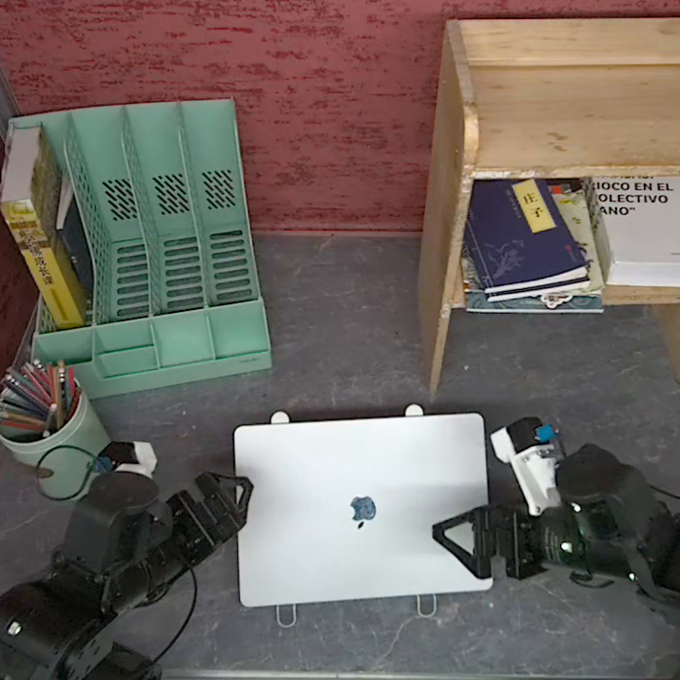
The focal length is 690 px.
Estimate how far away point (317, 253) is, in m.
1.211
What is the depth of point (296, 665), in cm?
79.8
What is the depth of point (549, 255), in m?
0.879
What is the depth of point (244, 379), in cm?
104.9
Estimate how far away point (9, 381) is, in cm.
84.1
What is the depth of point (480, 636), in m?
0.818
